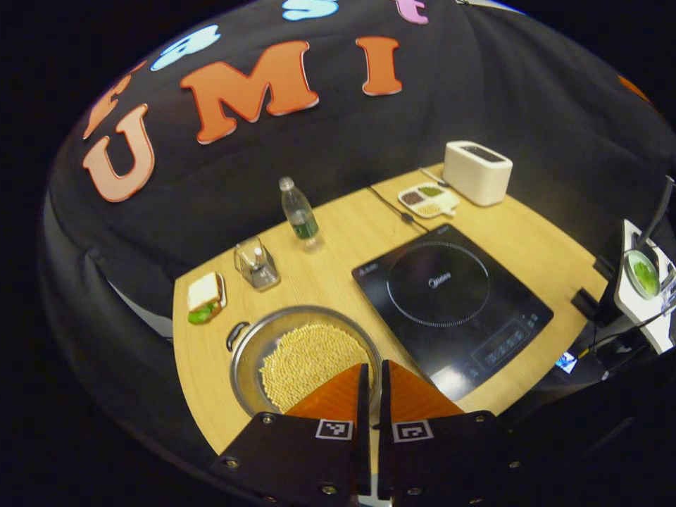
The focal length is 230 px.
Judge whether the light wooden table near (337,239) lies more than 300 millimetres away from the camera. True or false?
true

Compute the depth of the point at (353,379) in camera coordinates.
~109 millimetres

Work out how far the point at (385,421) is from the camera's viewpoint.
~66 millimetres

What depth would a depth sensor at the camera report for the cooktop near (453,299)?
~314 millimetres

